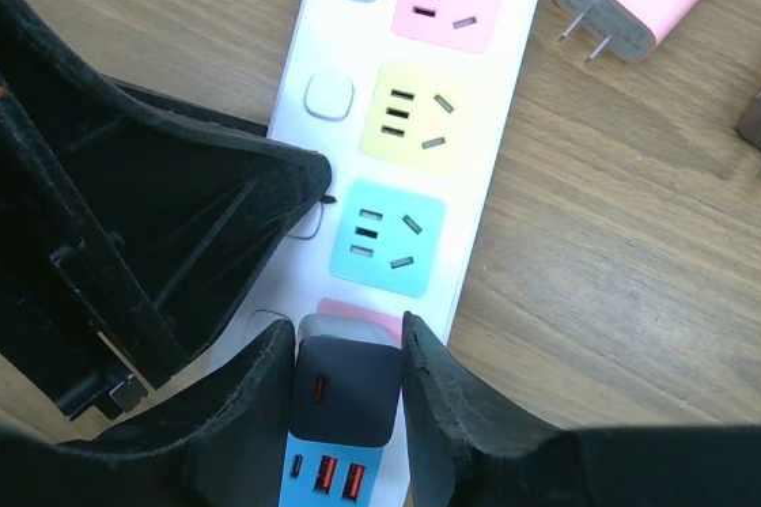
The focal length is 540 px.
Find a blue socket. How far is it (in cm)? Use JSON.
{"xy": [387, 238], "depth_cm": 18.2}
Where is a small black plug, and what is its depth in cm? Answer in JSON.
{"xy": [341, 394], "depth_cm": 13.6}
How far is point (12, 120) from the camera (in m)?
0.082
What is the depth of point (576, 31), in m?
0.206
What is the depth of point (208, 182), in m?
0.136
